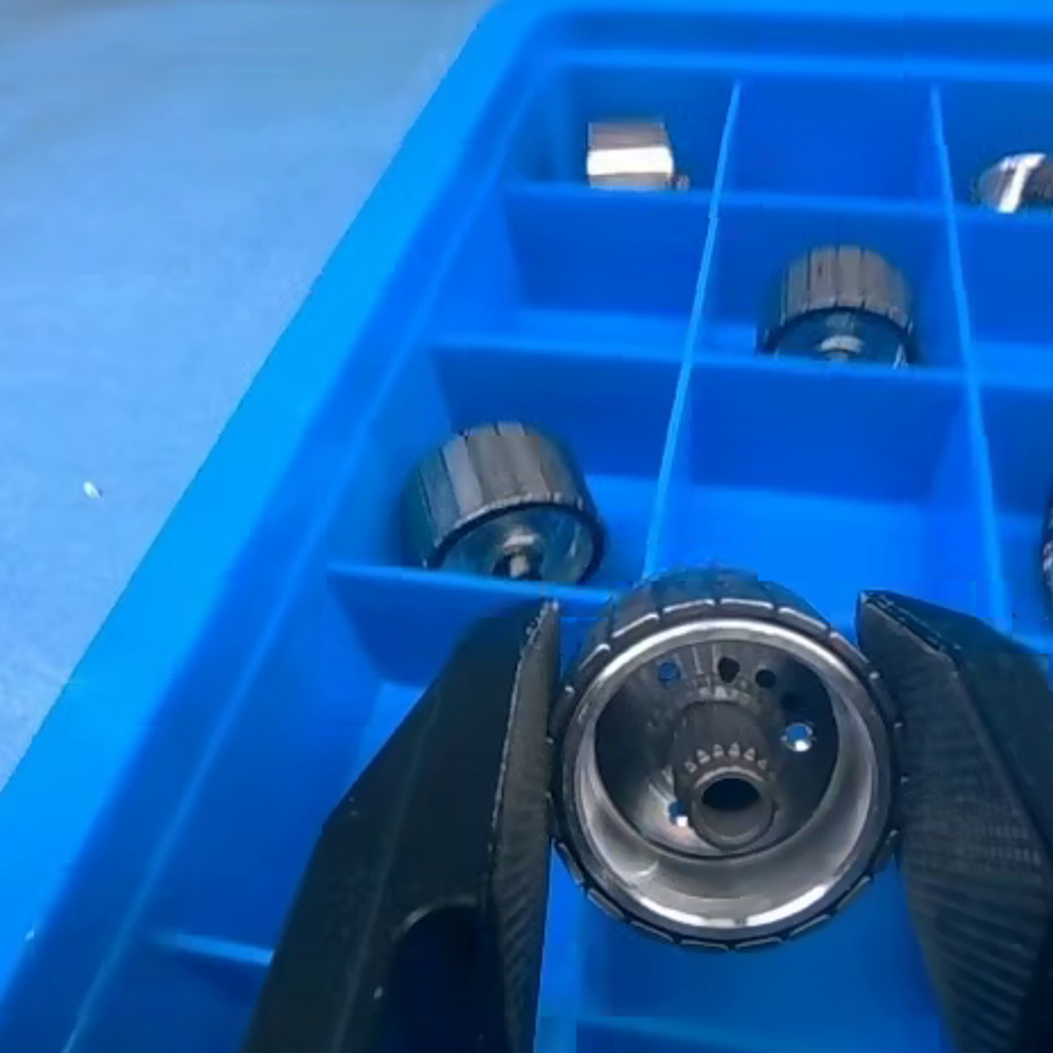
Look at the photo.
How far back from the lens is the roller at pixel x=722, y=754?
0.09 metres.
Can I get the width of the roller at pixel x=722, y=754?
0.03 metres.
